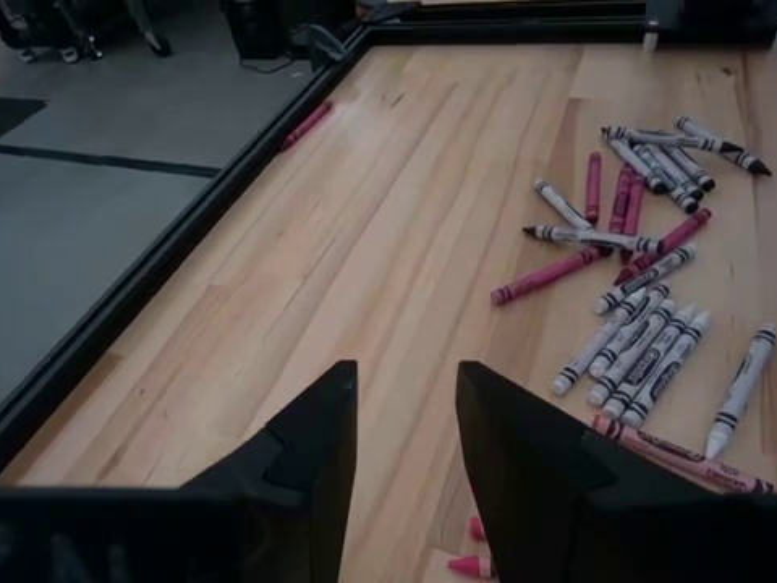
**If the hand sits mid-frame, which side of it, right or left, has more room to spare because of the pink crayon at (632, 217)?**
Left

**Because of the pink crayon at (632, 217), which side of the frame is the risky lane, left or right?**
Right

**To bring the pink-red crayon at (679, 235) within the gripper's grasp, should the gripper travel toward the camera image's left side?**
No

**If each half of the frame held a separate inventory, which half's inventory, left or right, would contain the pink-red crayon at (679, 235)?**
Right

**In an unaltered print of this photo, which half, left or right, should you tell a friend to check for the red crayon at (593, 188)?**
Right

